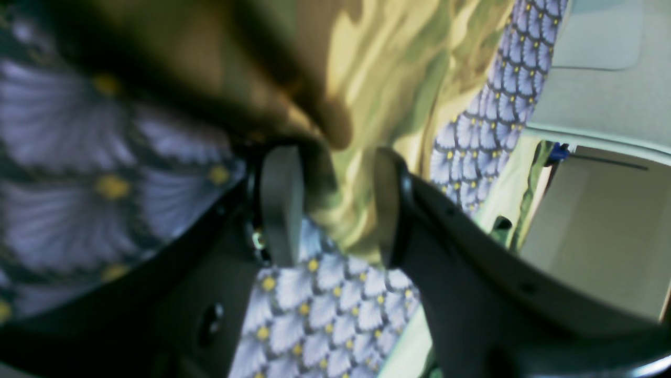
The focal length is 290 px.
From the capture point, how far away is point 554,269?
107.4 cm

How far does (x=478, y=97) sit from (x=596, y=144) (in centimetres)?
20.7

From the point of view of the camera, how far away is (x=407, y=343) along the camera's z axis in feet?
1.066

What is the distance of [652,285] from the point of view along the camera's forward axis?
35.77 inches

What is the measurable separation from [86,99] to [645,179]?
1573 mm

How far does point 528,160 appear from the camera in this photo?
518 mm

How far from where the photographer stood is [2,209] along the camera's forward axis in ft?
0.209

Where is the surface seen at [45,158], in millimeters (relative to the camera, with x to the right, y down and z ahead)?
(-69, -7, 67)

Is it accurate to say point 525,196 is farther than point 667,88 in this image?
Yes

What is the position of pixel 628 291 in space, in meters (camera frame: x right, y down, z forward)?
(0.966, 0.335, 0.934)

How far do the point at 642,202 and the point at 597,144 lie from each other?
107.0 centimetres

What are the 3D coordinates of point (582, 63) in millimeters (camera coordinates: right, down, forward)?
(329, -168, 379)

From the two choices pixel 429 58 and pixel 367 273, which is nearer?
pixel 429 58

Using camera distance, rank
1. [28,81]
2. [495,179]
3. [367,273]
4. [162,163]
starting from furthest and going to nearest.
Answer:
[495,179] → [367,273] → [162,163] → [28,81]

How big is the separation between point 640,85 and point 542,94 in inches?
3.85

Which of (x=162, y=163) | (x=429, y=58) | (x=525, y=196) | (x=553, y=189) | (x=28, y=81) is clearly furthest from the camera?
(x=553, y=189)

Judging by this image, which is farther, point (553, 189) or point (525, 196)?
point (553, 189)

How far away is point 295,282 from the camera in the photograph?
152 mm

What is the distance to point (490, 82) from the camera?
0.256 metres

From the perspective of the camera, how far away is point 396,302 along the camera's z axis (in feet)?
0.842

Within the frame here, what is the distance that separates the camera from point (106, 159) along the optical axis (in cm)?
7.6

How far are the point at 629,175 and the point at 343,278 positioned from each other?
145.2 cm

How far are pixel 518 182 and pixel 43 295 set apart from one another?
606mm
